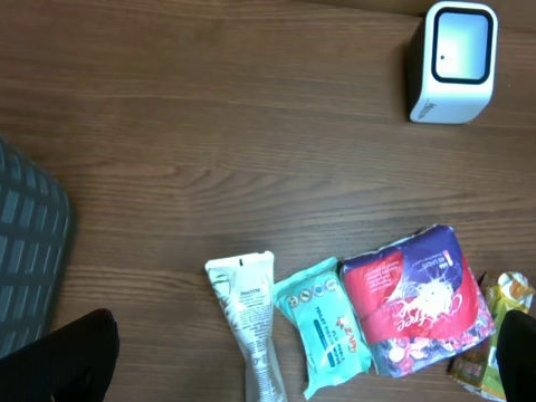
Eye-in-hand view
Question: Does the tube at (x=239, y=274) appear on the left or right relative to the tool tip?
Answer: Left.

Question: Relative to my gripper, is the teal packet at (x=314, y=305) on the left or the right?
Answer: Right.

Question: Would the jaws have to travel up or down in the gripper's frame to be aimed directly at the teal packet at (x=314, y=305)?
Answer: Down.

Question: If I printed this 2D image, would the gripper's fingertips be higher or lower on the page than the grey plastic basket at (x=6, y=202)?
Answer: Lower.

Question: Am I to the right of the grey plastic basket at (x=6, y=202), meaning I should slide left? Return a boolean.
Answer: True

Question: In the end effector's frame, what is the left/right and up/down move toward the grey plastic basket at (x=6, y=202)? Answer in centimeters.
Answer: Left by 22.4cm, down by 4.8cm.

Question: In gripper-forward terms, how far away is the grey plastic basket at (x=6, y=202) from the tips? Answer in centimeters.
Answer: 17.3cm.

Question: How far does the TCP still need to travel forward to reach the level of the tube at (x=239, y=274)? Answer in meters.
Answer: 0.232m.

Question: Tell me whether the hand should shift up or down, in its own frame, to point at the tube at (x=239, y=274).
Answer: Down.

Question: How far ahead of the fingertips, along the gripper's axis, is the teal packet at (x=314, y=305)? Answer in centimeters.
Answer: 22.6cm.

